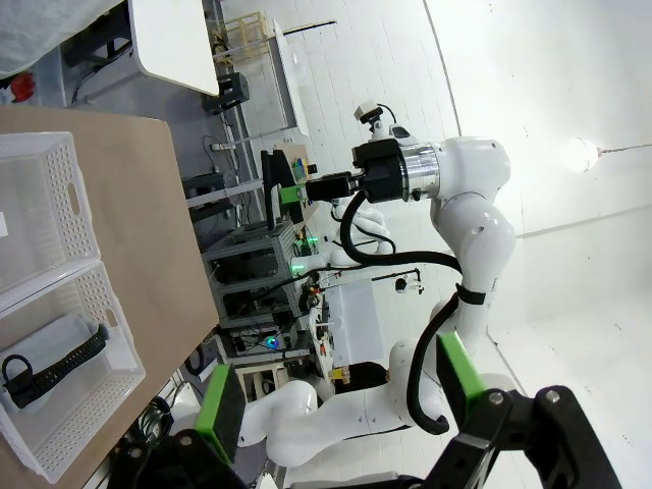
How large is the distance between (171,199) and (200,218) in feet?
5.54

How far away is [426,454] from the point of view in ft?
9.23

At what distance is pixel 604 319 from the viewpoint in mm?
3826

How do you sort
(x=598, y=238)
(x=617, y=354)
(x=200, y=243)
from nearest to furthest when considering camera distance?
(x=200, y=243) → (x=617, y=354) → (x=598, y=238)

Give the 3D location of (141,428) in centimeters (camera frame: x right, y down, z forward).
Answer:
(-44.2, 42.0, 72.7)

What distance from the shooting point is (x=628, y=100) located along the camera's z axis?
343.4cm

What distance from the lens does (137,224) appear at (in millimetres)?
733

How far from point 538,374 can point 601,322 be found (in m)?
1.36

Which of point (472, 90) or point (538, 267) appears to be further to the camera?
point (538, 267)

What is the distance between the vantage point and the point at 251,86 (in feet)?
13.09

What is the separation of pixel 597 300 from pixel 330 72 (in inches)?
183.04

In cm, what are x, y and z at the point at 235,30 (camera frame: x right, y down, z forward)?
(-109.5, -261.9, 376.5)

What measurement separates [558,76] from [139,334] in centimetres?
489.6

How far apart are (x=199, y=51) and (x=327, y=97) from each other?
9.924ft

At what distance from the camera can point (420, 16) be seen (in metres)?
3.62

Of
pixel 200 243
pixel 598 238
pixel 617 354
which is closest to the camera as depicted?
pixel 200 243

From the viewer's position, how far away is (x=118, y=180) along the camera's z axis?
2.243 feet

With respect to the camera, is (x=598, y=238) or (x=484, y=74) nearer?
(x=484, y=74)

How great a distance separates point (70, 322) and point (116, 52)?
1.77 m

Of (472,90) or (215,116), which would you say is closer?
(215,116)

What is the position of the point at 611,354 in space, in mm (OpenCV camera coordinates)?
(3226, 1176, 3204)

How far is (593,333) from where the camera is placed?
12.101 ft

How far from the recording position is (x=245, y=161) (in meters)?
3.93
